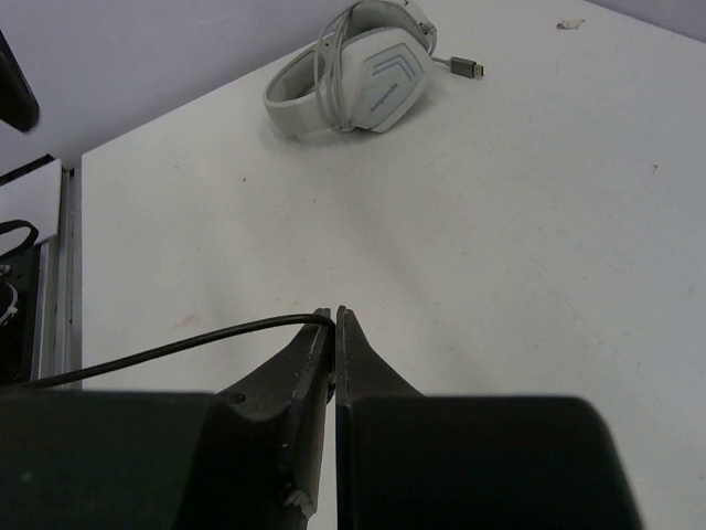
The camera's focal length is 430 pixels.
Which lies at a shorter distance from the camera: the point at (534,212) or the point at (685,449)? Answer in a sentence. The point at (685,449) is closer to the camera.
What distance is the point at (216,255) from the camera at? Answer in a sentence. The depth is 438 mm.
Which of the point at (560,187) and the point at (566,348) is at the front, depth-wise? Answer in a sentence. That's the point at (566,348).
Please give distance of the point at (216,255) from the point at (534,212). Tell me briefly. About 304 mm.
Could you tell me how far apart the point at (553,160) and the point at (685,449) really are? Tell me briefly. Somewhere around 258 mm.
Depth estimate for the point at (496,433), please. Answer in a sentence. It's about 31 mm away.
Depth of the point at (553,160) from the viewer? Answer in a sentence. I'd estimate 400 mm.
